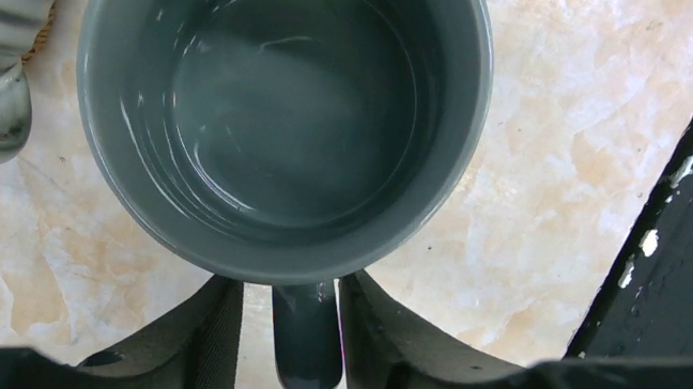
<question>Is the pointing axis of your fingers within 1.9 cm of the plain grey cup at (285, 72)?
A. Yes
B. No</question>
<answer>B</answer>
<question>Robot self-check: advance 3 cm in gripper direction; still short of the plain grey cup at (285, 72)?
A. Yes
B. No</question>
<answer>A</answer>
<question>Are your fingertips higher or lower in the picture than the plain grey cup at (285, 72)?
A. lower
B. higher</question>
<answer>A</answer>
